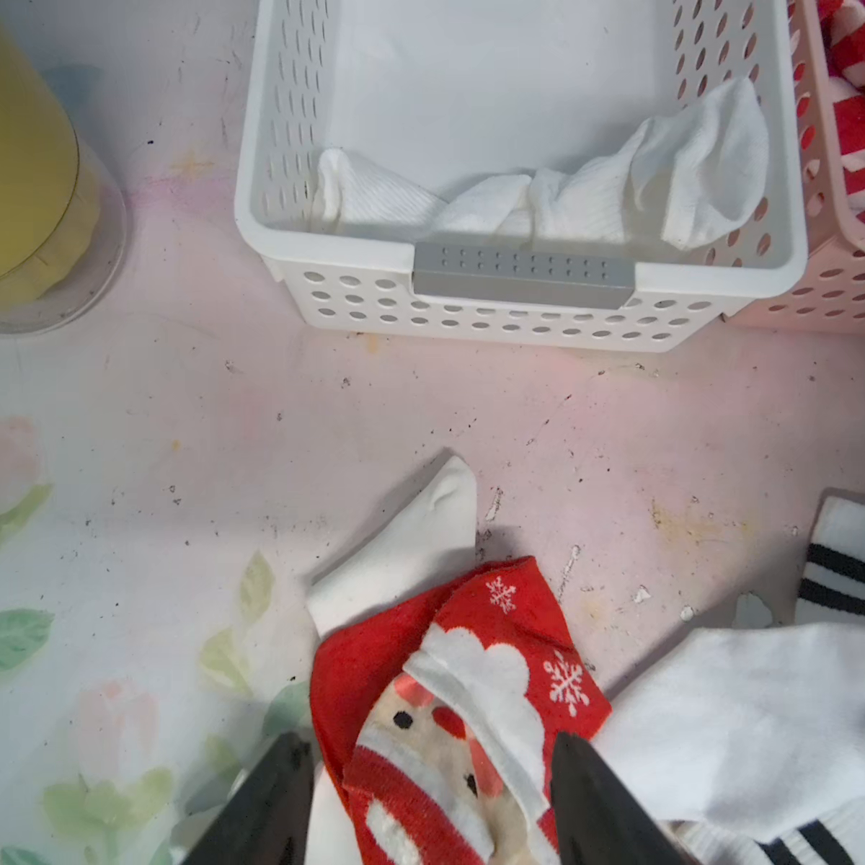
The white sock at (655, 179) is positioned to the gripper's right.
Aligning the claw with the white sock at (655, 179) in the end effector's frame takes 10 cm to the right and 10 cm up.
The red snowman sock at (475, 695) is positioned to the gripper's right.
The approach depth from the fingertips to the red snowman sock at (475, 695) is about 7 cm.
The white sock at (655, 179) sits 22 cm from the camera.
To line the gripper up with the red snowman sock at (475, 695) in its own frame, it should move 2 cm to the right and 7 cm down.
